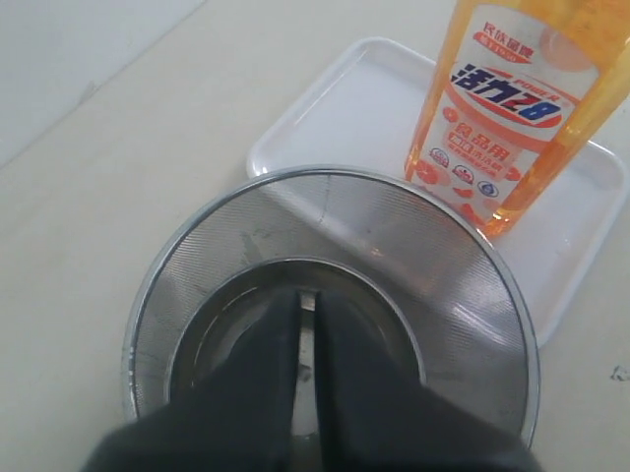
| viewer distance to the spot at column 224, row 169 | 16.3 in |
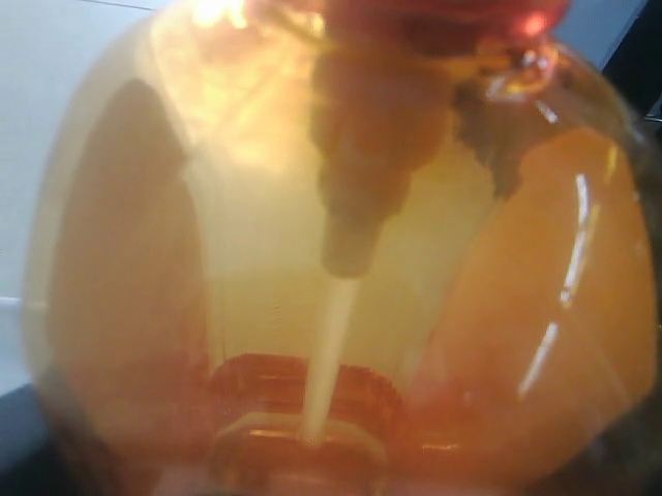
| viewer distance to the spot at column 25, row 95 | 14.5 in |
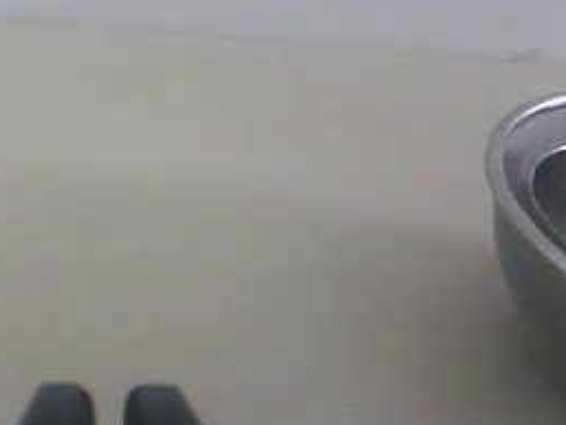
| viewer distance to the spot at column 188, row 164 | 21.0 in |
